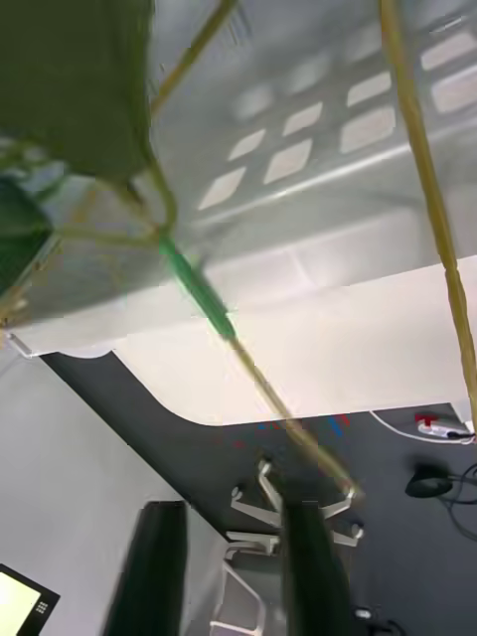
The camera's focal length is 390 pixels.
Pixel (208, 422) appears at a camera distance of 14.8 inches.
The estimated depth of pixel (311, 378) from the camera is 11.5 inches.
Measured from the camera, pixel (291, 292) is 4.1 inches away.
